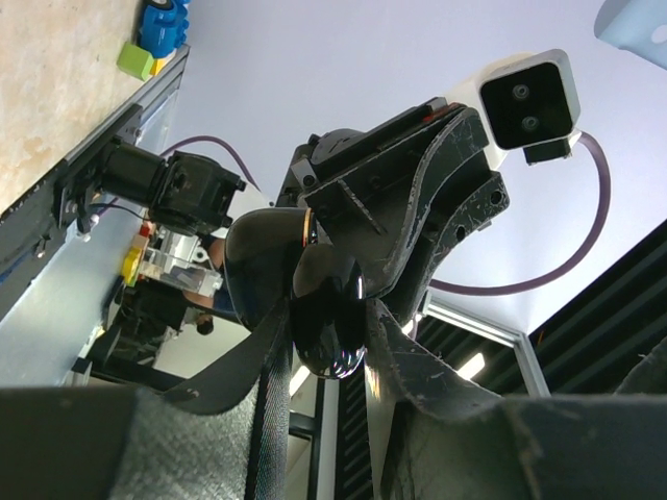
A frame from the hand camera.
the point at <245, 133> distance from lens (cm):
81.5
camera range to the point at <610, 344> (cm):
233.8
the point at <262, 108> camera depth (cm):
78.2
